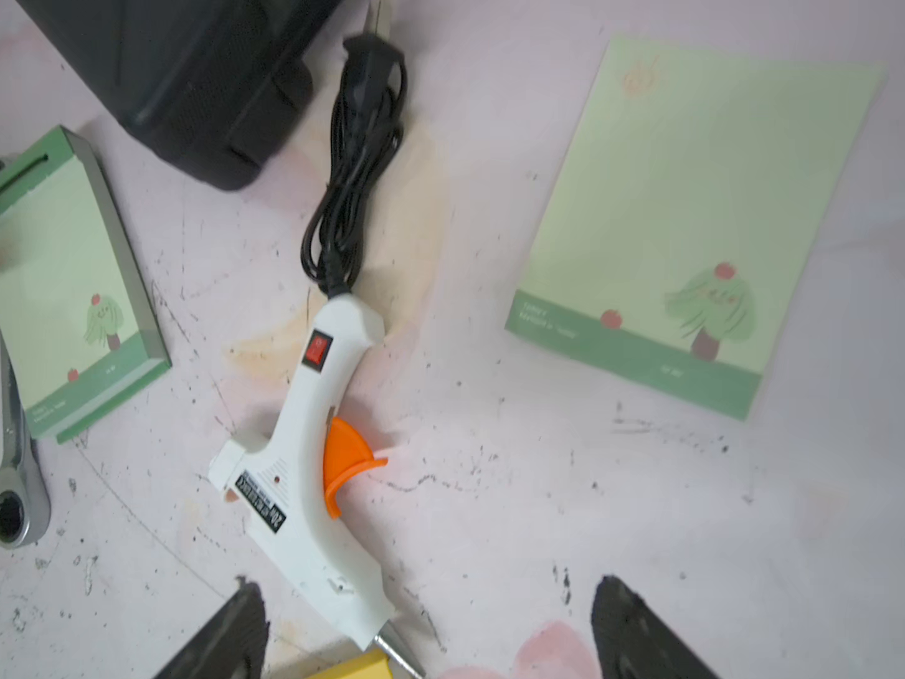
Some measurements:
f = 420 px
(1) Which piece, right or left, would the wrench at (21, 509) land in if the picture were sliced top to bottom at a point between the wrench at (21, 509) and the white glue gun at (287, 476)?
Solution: left
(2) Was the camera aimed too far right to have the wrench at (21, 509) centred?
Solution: yes
